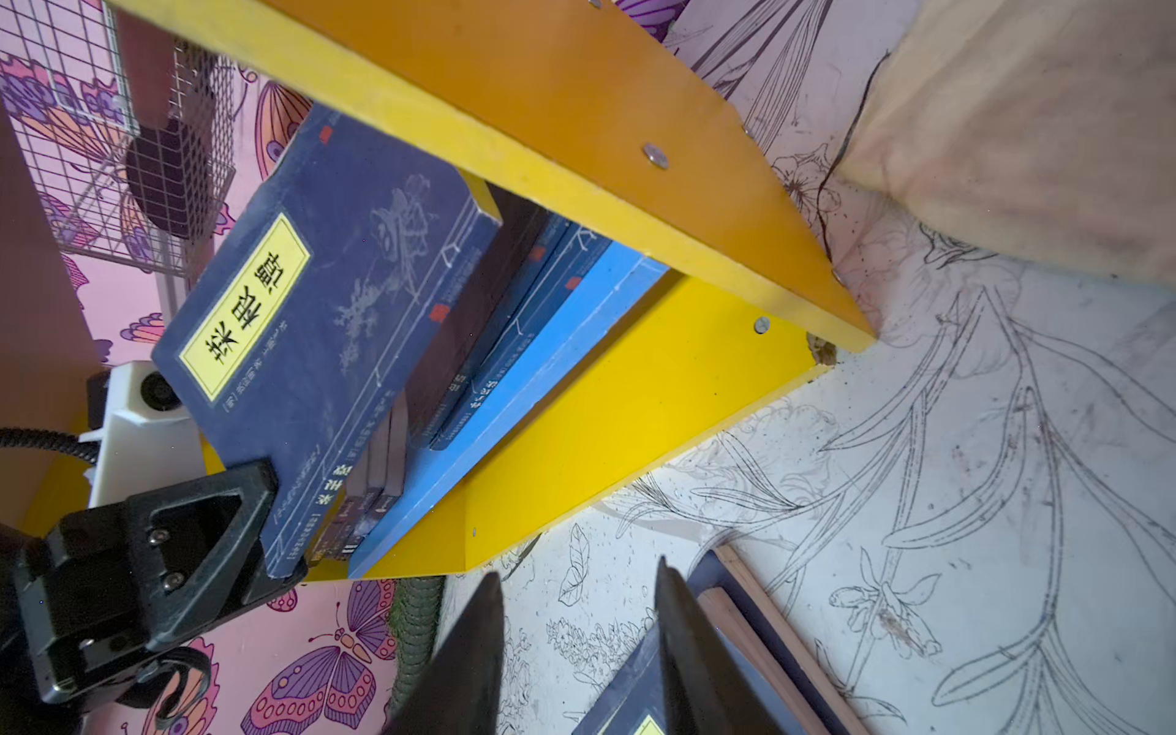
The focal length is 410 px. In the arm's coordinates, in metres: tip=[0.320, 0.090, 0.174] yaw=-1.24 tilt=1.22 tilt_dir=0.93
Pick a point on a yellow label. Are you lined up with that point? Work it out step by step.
Yellow label: pixel (239, 320)
Spot straight below the gripper: (892, 572)
Error right in the picture ≈ -0.143 m
Error up in the picture ≈ 0.105 m
Picture right, in the arm's axes = (cos(yaw), sin(yaw)) = (cos(-1.24), sin(-1.24)) = (0.325, -0.946)
Picture up, in the arm's axes = (-sin(yaw), cos(yaw)) = (0.946, 0.325)
Move = error right × picture right + error up × picture up = -0.143 × (0.325, -0.946) + 0.105 × (0.946, 0.325) = (0.053, 0.169) m
Target = tip + move = (0.320, 0.090) + (0.053, 0.169) = (0.373, 0.259) m
Distance to move = √(0.053² + 0.169²) = 0.177 m
Lined up (within 0.02 m)? 0.177 ≥ 0.02, so no
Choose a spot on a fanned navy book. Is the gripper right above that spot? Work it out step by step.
Fanned navy book: pixel (299, 332)
Spot straight below the gripper: (892, 572)
Error right in the picture ≈ -0.111 m
Error up in the picture ≈ 0.092 m
Picture right, in the arm's axes = (cos(yaw), sin(yaw)) = (cos(-1.24), sin(-1.24)) = (0.325, -0.946)
Picture up, in the arm's axes = (-sin(yaw), cos(yaw)) = (0.946, 0.325)
Move = error right × picture right + error up × picture up = -0.111 × (0.325, -0.946) + 0.092 × (0.946, 0.325) = (0.051, 0.135) m
Target = tip + move = (0.320, 0.090) + (0.051, 0.135) = (0.371, 0.225) m
Distance to move = √(0.051² + 0.135²) = 0.144 m
Lined up (within 0.02 m)? 0.144 ≥ 0.02, so no
